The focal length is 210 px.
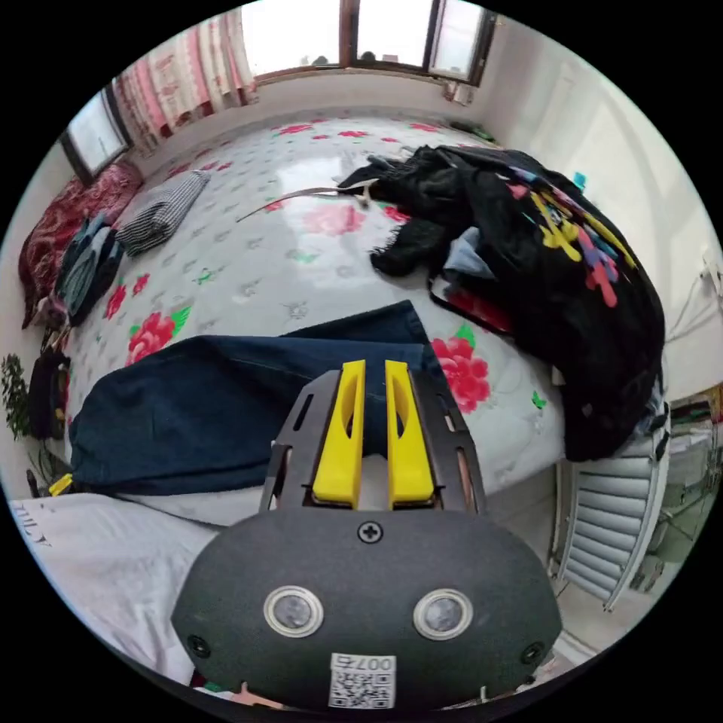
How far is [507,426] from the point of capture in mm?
336

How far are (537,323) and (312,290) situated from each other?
459 mm

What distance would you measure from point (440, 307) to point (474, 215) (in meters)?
0.236

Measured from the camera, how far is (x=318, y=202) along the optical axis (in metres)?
0.490

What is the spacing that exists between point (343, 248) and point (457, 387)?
1.256 feet

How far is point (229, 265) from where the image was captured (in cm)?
42.3

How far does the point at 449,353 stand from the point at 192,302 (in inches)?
23.14

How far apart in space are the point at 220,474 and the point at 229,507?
0.066 metres

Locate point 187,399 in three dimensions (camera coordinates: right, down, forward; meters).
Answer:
(-0.342, 0.060, 0.325)

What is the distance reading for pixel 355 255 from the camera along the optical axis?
1.415ft

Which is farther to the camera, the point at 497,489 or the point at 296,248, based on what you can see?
the point at 296,248

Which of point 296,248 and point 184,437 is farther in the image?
point 296,248

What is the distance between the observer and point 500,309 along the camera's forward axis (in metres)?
0.405

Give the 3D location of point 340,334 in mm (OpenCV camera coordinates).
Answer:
(-40, -61, 370)

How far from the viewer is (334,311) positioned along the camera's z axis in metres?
0.390

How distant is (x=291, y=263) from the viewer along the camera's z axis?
42.1 centimetres

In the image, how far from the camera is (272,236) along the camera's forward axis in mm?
448

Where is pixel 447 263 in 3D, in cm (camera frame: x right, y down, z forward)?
(16.4, -20.2, 36.1)

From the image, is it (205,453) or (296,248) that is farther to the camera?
(296,248)

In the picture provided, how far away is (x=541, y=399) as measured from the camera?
13.81 inches

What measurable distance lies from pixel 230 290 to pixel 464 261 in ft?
1.628
